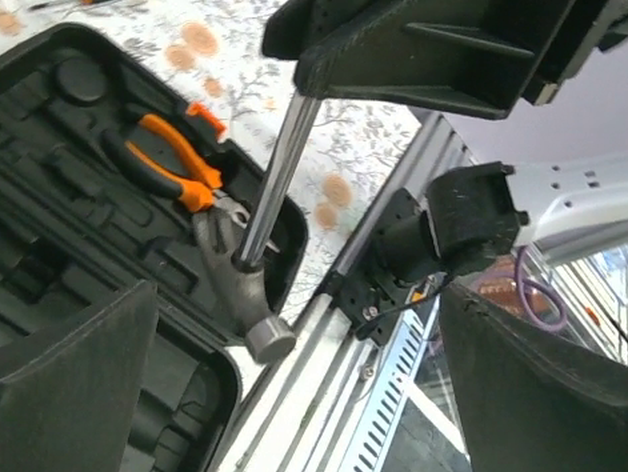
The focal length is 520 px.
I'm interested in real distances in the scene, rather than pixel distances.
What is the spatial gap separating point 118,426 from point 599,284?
97.4 centimetres

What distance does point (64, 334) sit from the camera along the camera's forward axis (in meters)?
0.100

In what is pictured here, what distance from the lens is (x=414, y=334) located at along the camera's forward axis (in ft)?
1.758

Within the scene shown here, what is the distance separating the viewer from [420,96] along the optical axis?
0.173 meters

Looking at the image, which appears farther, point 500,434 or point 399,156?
point 399,156

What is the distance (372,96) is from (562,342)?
9.8 cm

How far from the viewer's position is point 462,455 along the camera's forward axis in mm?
514

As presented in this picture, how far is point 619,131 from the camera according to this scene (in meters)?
0.690

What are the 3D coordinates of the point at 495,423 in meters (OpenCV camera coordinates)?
(0.037, 0.038, 0.106)

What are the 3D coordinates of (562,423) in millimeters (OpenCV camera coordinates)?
(38, 28, 79)

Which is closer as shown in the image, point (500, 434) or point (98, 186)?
point (500, 434)

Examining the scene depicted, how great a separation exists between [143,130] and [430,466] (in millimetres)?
386

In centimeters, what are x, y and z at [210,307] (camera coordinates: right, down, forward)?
(-7.3, 5.0, 36.4)

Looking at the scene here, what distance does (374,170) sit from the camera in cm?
60.4

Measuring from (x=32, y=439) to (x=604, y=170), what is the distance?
0.463 meters

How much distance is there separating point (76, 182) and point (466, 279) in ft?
1.467

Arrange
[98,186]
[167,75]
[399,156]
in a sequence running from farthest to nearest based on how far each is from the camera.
[399,156] > [167,75] > [98,186]

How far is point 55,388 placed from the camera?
0.291 ft

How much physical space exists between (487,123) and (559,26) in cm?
63.1

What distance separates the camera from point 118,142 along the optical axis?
0.363 metres

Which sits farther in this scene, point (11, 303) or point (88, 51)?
point (88, 51)

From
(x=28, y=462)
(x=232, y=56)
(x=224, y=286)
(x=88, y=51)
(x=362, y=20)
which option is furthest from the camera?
(x=232, y=56)

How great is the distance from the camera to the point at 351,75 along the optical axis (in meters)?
0.157
